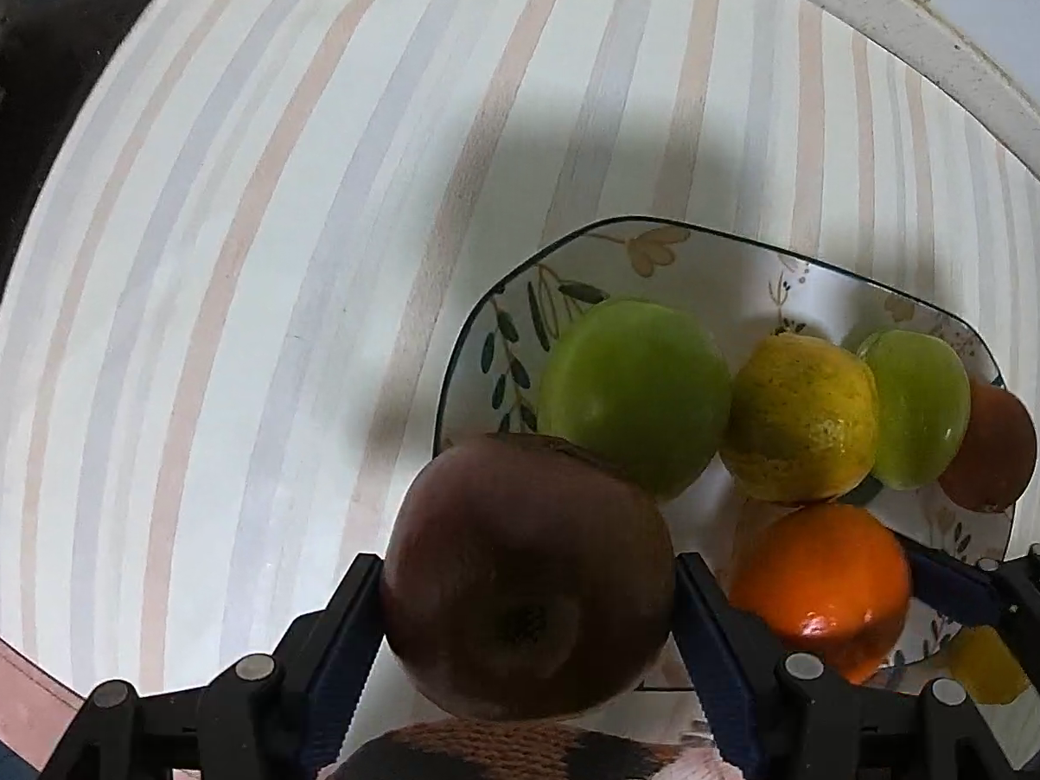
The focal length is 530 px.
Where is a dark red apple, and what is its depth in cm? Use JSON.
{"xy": [528, 581], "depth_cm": 8.7}
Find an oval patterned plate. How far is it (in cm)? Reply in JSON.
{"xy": [744, 288], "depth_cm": 17.7}
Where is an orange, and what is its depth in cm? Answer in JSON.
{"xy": [826, 577], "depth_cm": 11.7}
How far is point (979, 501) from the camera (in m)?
0.161
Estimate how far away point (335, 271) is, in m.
0.182
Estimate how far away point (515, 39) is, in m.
0.191
